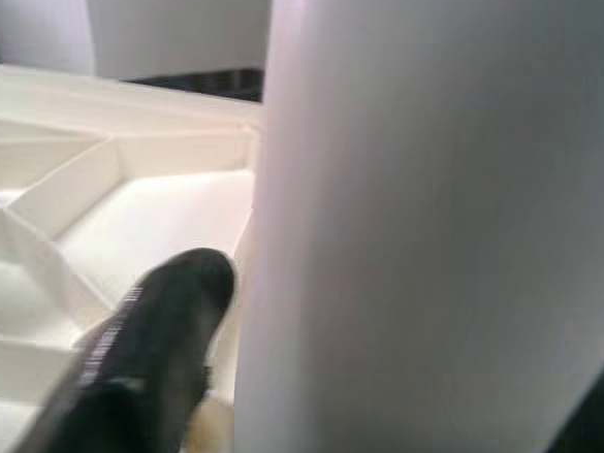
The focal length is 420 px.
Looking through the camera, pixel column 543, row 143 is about 1.8 in away.
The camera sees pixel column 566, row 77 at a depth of 1.7 in.
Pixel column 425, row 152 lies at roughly 1.9 in from the camera.
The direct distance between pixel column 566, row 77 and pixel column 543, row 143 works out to 0.3 in.
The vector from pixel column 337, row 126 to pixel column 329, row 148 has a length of 0.1 in.
